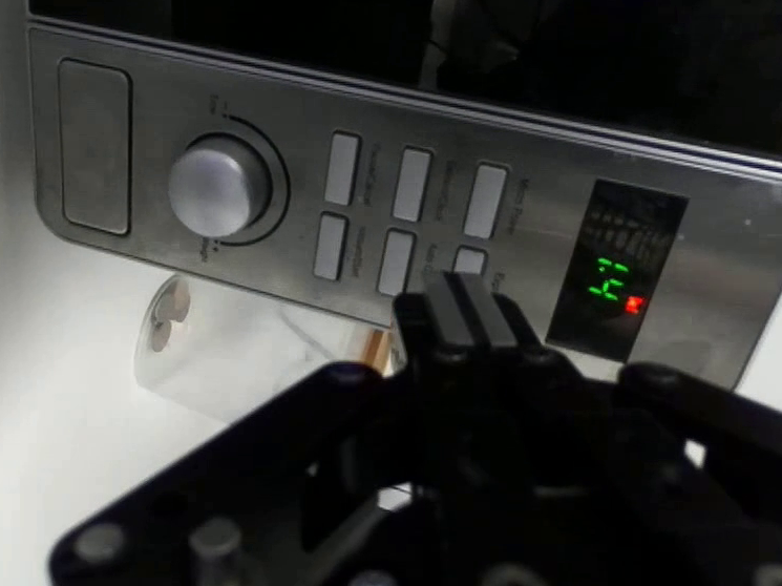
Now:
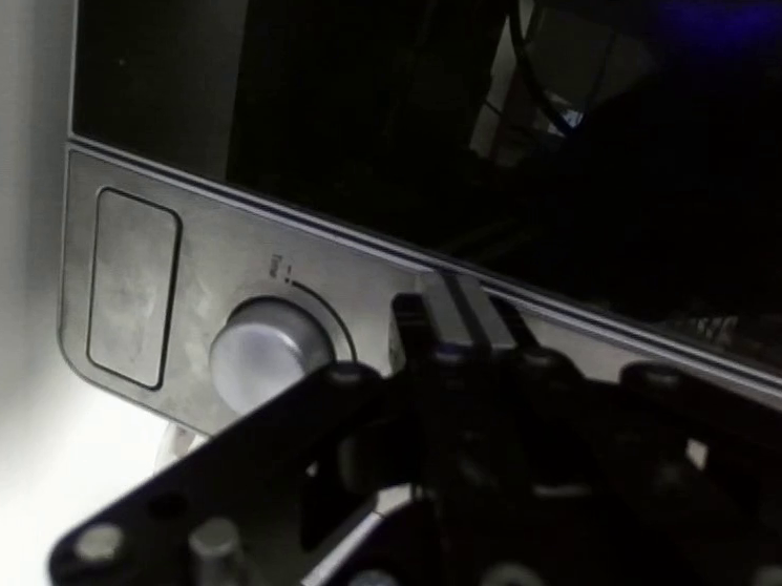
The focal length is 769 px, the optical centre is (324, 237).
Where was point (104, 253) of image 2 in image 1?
[68, 118]
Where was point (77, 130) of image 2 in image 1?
[33, 10]
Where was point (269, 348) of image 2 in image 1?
[216, 173]
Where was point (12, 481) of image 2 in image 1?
[8, 344]
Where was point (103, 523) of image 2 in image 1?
on the gripper
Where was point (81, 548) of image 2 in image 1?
on the gripper
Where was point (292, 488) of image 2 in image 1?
on the gripper
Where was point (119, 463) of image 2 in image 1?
[101, 346]
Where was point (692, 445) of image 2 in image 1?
on the gripper
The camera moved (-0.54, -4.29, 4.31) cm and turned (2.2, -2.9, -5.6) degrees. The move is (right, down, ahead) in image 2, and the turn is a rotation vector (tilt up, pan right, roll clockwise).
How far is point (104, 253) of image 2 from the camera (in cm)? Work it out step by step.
Match in image 1: (68, 118)
Lens distortion: small
Corrected for the turn = (68, 118) rotated by (-2.2, 2.9, 5.6) degrees = (123, 128)
Parallax in y = 128 − 253 = -125 px
Pixels from centre = 128 − 237 = -109 px
Depth = (focal length × move down − pixels from centre × move ahead) ÷ parallax = (769 × (-4.29) − (-109) × 4.31) ÷ (-125) = (-3299.01 − (-469.79)) ÷ (-125) = -2829.22 ÷ (-125) = 22.6 cm
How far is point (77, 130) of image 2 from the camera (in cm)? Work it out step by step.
Match in image 1: (33, 10)
Lens distortion: small
Corrected for the turn = (33, 10) rotated by (-2.2, 2.9, 5.6) degrees = (101, 21)
Parallax in y = 21 − 130 = -109 px
Pixels from centre = 21 − 237 = -216 px
Depth = (focal length × move down − pixels from centre × move ahead) ÷ parallax = (769 × (-4.29) − (-216) × 4.31) ÷ (-109) = (-3299.01 − (-930.96)) ÷ (-109) = -2368.05 ÷ (-109) = 21.7 cm
